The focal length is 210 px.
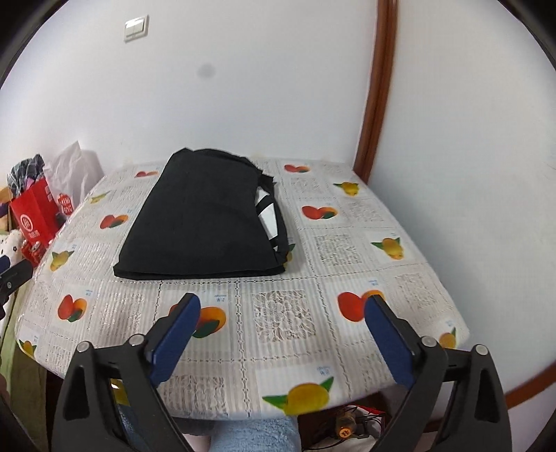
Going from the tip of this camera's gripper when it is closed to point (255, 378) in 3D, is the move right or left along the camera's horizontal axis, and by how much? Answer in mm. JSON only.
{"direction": "left", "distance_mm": 31}

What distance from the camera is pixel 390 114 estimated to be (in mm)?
537

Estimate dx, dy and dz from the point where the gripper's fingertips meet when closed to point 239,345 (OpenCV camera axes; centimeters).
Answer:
(-5.3, 9.9, 10.9)

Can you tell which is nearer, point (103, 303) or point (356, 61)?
point (103, 303)

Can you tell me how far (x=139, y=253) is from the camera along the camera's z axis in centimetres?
28.2

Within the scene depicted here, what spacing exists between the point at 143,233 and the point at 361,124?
75.2cm

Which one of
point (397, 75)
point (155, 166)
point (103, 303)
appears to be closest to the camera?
point (103, 303)

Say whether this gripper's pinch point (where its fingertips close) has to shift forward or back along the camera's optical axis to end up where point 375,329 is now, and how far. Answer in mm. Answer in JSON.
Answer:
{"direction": "back", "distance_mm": 37}

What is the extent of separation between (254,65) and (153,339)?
0.709 m

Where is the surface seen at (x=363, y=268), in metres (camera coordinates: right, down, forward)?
(0.142, 0.057, 0.351)

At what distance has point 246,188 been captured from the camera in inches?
16.00

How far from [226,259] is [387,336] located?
260 mm

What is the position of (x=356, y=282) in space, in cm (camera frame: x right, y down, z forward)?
(12.1, 7.6, 32.8)

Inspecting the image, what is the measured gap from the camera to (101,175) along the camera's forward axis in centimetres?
60.0

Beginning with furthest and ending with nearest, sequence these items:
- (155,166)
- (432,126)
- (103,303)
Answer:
(155,166), (432,126), (103,303)

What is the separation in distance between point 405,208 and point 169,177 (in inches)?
24.45

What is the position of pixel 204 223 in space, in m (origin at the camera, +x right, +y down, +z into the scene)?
(-0.128, -0.021, 0.338)

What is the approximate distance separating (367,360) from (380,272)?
0.163 meters

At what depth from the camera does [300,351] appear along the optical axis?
238 mm

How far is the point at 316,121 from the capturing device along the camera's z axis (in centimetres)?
64.9

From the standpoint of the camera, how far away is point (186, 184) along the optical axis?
40.7 cm

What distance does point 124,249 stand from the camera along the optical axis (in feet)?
0.924

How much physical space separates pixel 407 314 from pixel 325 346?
14.7cm

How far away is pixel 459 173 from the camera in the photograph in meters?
0.314

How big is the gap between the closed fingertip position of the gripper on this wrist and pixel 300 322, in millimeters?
164

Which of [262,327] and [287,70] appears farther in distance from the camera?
[287,70]

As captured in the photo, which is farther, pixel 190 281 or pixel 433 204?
pixel 433 204
